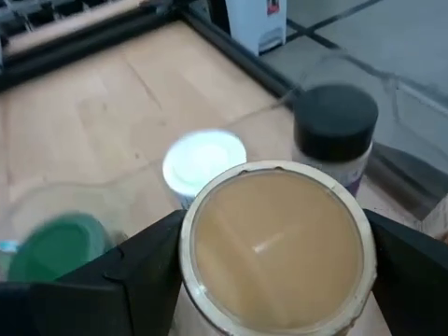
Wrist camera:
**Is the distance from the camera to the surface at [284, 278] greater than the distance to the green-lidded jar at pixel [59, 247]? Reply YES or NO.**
NO.

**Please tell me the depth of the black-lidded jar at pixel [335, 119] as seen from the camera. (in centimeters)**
15 cm.

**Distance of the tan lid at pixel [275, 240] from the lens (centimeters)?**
9 cm.

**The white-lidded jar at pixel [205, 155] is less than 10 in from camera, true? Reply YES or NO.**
YES.

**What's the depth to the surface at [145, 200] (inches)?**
11 in.

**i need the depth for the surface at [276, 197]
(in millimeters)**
97 mm.

